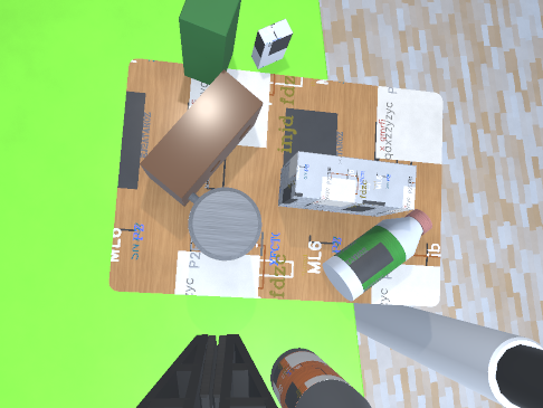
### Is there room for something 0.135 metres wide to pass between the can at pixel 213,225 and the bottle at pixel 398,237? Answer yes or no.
No

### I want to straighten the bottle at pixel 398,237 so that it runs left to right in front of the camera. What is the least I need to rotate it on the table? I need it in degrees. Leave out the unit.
35

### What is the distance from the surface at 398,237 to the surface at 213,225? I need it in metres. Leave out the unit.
0.221

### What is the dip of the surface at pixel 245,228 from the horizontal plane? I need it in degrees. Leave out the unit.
0

